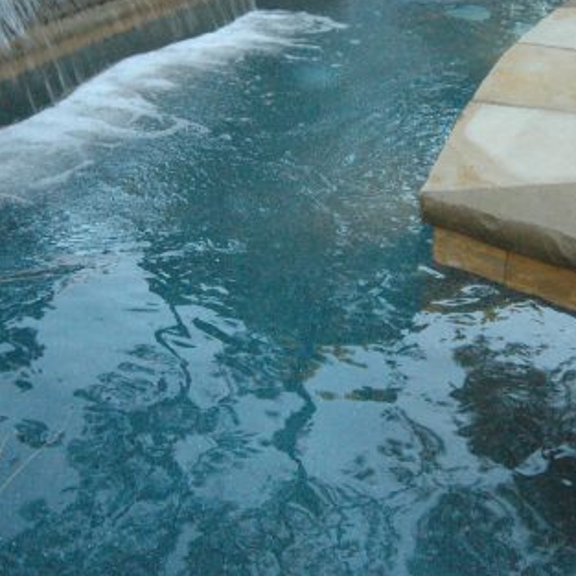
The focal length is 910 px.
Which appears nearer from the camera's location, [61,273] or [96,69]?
[61,273]

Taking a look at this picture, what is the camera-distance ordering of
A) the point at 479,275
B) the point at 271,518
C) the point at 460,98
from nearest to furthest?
the point at 271,518 → the point at 479,275 → the point at 460,98

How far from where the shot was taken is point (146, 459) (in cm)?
256

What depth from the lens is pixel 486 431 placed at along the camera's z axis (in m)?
2.59

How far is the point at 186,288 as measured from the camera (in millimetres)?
3263

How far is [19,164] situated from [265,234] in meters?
1.37

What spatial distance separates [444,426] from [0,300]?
159 cm

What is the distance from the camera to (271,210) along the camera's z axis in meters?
3.72

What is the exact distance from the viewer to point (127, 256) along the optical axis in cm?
346

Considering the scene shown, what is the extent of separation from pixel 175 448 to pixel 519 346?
111cm

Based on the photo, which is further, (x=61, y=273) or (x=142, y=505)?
(x=61, y=273)

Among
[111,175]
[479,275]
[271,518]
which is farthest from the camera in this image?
[111,175]

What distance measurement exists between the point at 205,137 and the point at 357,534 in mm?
2554

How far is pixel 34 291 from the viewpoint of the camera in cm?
328

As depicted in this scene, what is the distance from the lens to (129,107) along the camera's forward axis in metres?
4.82

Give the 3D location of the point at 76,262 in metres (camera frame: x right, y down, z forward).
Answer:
(-0.78, -0.10, 3.44)

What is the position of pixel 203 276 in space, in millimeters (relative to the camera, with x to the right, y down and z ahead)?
(-301, -43, 3318)

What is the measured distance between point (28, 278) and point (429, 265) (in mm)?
1437

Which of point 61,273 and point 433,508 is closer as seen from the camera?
point 433,508

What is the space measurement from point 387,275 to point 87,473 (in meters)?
1.27

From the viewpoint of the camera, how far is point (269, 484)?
2.46 meters

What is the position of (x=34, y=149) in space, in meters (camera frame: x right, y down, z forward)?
(-1.20, -0.66, 4.38)

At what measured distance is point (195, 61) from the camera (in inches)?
216
